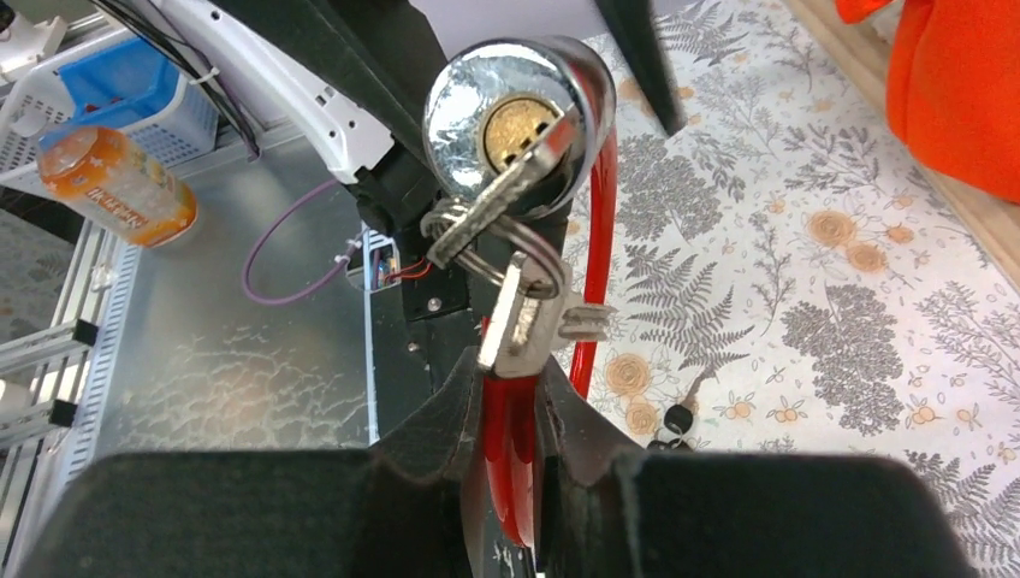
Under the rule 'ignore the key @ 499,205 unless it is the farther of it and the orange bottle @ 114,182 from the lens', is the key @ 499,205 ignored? yes
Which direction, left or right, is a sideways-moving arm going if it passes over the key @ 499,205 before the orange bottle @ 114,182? left
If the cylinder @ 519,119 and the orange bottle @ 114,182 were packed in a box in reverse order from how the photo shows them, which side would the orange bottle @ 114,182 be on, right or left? right
